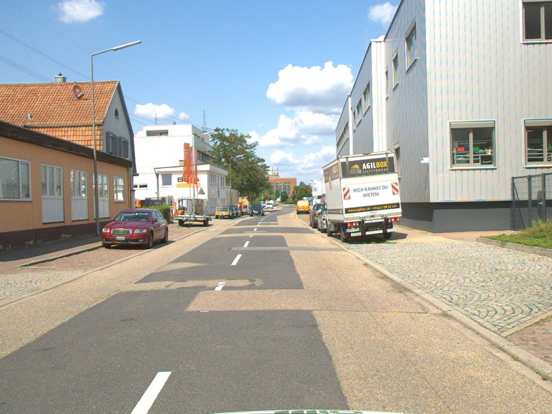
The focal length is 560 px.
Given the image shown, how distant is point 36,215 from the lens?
20.7m

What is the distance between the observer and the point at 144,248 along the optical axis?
21937 millimetres

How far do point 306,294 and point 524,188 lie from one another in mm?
16453

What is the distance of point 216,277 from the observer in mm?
11777

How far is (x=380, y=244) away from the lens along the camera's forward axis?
20049mm

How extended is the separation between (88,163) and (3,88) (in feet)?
66.5

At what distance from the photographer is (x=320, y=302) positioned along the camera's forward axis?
870cm

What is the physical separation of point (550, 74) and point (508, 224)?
609 cm

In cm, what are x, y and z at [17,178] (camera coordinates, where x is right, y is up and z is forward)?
(-887, 92, 1932)

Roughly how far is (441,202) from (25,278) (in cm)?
1618

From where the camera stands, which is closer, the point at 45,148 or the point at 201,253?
the point at 201,253

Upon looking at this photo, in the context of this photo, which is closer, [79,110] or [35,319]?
[35,319]

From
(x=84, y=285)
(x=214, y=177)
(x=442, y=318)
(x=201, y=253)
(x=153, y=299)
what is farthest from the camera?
(x=214, y=177)

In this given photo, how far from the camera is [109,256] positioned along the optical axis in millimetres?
18469

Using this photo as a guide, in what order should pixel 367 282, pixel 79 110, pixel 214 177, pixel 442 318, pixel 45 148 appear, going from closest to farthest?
pixel 442 318
pixel 367 282
pixel 45 148
pixel 79 110
pixel 214 177

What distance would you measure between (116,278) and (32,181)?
9.67m

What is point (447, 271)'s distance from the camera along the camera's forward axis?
11843mm

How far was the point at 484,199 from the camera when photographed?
890 inches

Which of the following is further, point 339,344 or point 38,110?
point 38,110

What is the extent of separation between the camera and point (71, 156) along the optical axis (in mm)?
24384

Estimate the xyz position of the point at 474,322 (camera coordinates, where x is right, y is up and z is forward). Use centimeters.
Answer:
(258, -144, 720)

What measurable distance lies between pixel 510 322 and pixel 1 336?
6.40 m

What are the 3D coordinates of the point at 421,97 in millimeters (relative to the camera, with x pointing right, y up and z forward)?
(6331, 4559, 24162)
